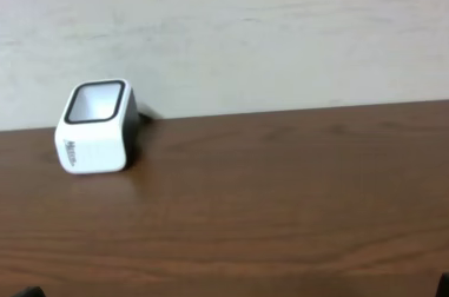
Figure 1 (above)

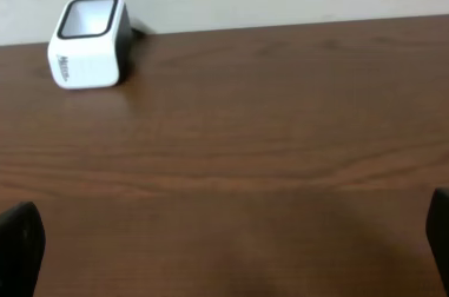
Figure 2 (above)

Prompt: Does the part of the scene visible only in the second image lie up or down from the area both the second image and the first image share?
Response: down

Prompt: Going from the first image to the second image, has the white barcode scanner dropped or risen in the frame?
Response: risen

